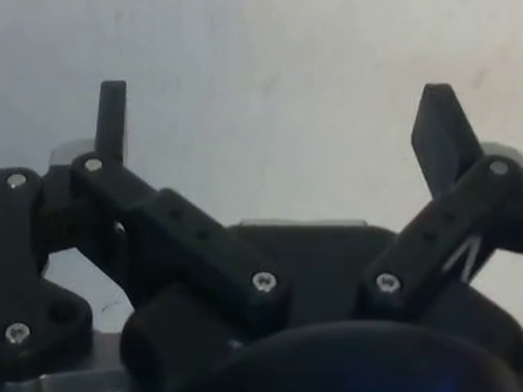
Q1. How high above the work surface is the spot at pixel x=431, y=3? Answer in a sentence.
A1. Relative to the work surface, the height of the spot at pixel x=431, y=3 is 0.0 cm.

